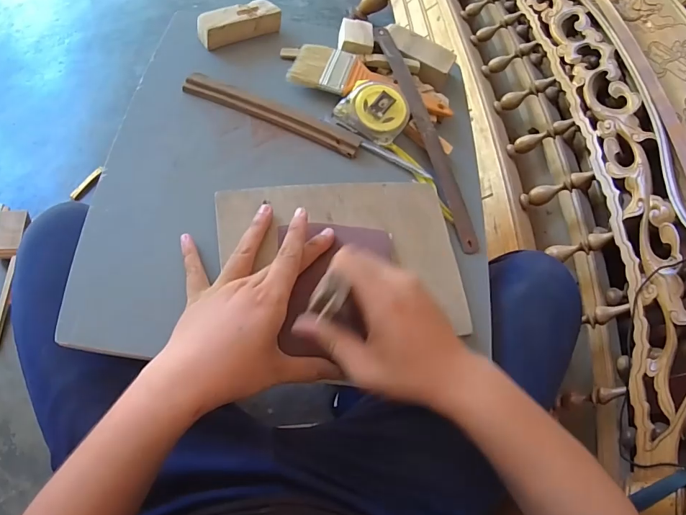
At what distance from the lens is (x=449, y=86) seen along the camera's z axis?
0.541m

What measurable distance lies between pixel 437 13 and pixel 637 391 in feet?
3.042

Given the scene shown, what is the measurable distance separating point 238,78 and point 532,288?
15.67 inches

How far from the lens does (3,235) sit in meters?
0.733

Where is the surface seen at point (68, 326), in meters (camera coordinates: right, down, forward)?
(-0.230, 0.051, 0.318)

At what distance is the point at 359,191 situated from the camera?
1.382ft

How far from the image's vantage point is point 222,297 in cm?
30.9

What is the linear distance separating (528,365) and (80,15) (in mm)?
1533

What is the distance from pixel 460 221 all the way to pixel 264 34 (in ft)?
1.097

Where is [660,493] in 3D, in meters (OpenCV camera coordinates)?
(0.398, 0.262, 0.378)

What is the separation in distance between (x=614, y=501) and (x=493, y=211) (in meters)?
0.519

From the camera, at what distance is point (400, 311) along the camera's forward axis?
29.2 centimetres

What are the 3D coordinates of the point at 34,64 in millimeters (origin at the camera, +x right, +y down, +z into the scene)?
(-882, -621, 991)

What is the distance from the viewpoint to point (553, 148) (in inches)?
29.75

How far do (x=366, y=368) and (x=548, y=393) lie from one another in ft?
0.770

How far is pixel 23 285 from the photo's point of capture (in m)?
0.380

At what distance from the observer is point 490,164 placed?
73.7cm

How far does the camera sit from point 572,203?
70.3 centimetres
